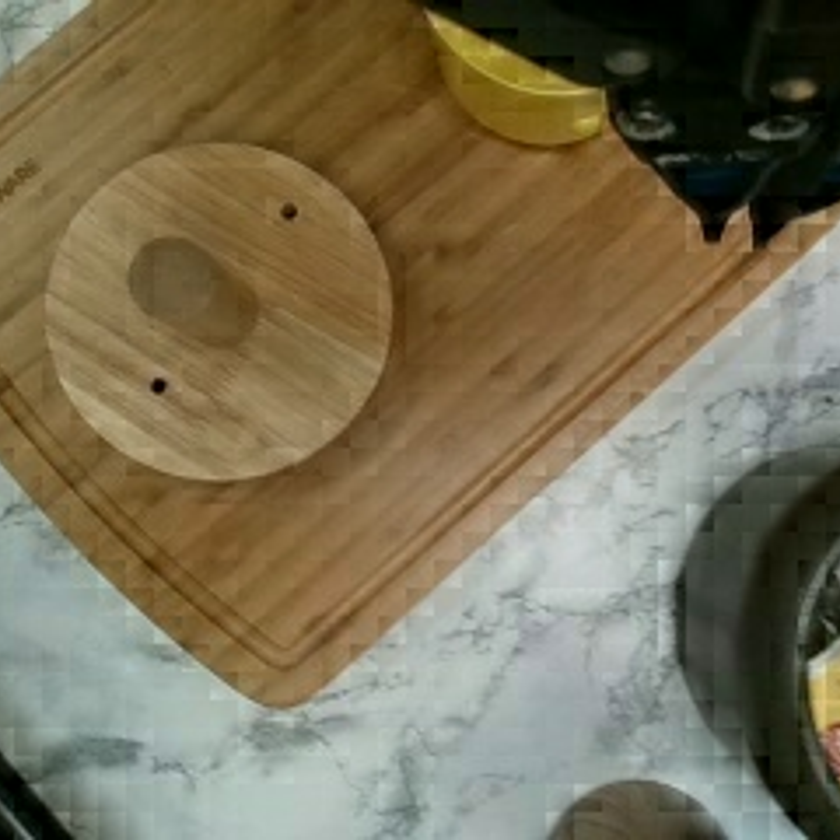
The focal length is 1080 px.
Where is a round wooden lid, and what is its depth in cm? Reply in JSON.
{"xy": [218, 288], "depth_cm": 39.3}
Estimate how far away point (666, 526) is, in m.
0.501
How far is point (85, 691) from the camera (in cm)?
47.9
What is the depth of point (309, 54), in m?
0.488
